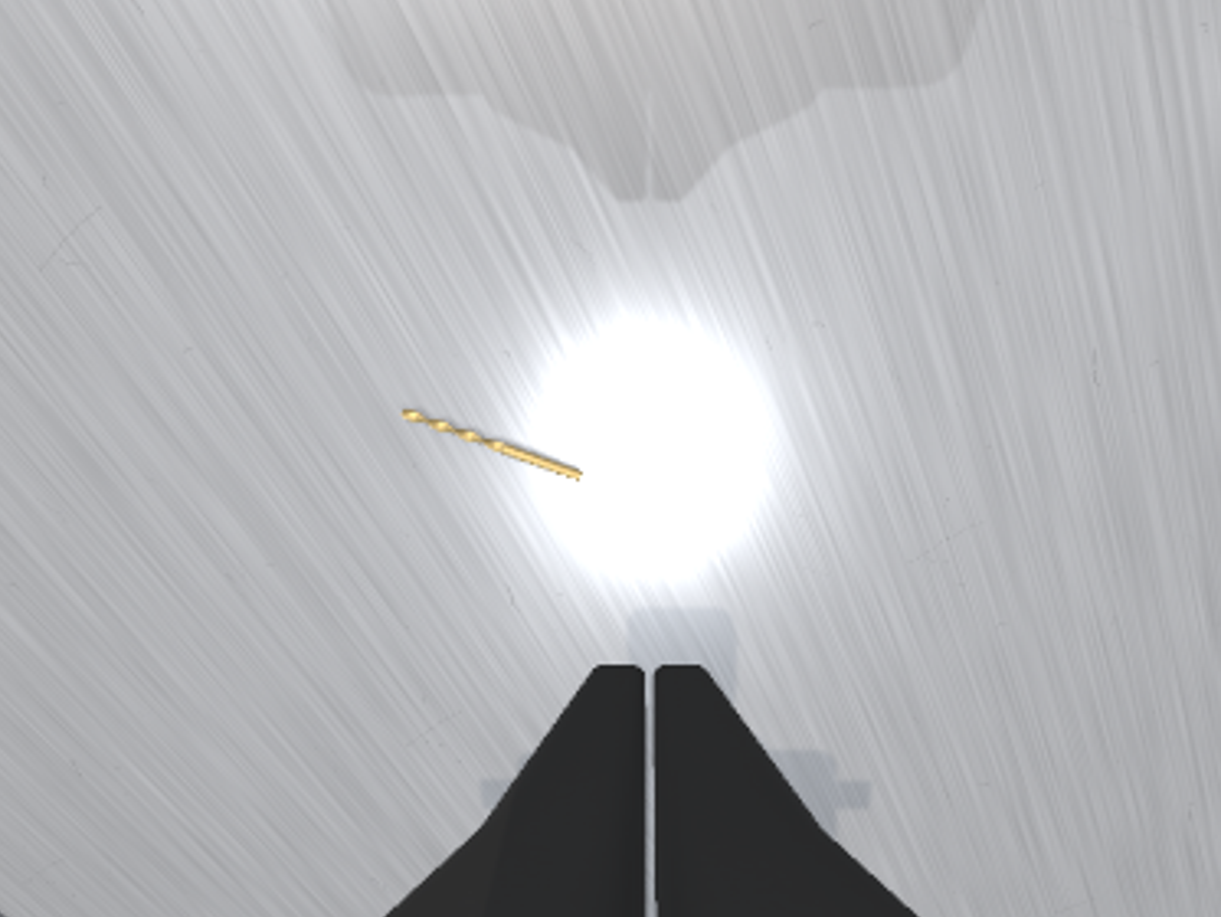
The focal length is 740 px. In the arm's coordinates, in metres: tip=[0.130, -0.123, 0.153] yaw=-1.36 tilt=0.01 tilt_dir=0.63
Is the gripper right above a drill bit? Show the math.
Drill bit: at (495, 447)
Spot straight below the gripper: (648, 408)
Offset right in the image: about -0.042 m
Offset up in the image: about -0.010 m
Image right, in the arm's axes = (cos(yaw), sin(yaw)) = (cos(-1.36), sin(-1.36)) = (0.209, -0.978)
Image up, in the arm's axes = (-sin(yaw), cos(yaw)) = (0.978, 0.209)
Move = offset right * image right + offset up * image up = -0.042 * (0.209, -0.978) + (-0.010) * (0.978, 0.209) = (-0.019, 0.039) m
New position = tip + move = (0.130, -0.123) + (-0.019, 0.039) = (0.111, -0.084) m
Length of the move = sqrt((-0.019)^2 + 0.039^2) = 0.043 m
Lined up (within 0.02 m)? 0.043 >= 0.02, so no
